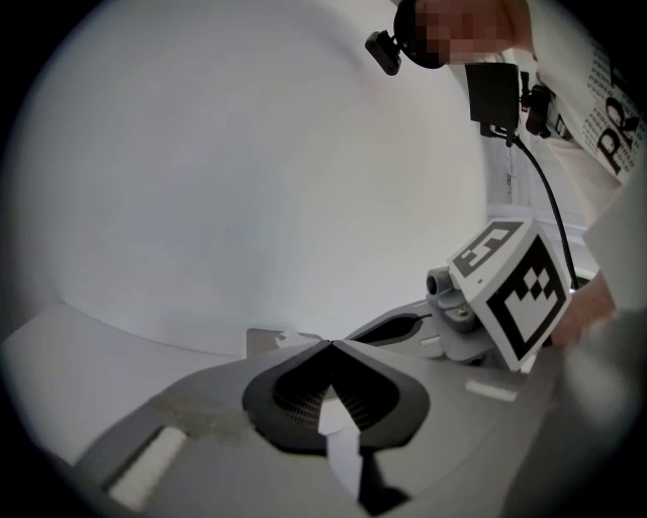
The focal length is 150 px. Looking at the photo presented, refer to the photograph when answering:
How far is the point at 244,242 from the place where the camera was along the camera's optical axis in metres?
0.207

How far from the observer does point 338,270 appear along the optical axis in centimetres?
29.6

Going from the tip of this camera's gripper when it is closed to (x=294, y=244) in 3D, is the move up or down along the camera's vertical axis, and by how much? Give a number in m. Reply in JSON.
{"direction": "up", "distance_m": 0.080}

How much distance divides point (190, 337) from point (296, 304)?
7.50 inches

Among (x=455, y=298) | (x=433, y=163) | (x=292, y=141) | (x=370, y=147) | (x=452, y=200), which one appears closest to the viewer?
(x=455, y=298)

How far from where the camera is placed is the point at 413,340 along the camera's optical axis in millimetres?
116

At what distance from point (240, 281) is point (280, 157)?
205mm

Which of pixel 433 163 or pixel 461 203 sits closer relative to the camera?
pixel 433 163

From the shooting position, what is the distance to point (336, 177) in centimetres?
26.0

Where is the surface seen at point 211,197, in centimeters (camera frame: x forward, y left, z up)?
(17.4, 15.7, 8.7)

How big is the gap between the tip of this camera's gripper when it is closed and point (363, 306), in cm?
24.6

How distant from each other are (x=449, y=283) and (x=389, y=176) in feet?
0.919

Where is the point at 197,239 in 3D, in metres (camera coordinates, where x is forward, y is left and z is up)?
(0.174, 0.177, 0.029)

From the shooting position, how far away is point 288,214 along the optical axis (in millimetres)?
234

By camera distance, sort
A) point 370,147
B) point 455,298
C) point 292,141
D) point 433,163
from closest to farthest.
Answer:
point 455,298, point 292,141, point 370,147, point 433,163

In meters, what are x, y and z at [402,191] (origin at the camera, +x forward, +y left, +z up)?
(0.324, -0.184, 0.164)

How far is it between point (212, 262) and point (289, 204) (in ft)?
0.476

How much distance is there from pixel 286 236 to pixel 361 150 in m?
0.231

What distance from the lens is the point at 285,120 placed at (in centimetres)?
19.9

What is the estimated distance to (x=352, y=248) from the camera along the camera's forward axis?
0.300m

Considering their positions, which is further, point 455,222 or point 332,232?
point 455,222

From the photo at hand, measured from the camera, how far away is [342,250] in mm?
292

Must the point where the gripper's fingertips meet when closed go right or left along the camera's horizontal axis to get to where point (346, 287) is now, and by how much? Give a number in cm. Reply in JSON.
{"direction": "right", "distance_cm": 3.5}

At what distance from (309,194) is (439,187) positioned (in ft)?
1.391

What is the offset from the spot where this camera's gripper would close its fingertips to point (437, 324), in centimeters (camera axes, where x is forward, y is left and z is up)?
(0.4, -9.3, -0.5)

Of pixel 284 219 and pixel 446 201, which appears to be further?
pixel 446 201

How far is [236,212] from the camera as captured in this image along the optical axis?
0.639 ft
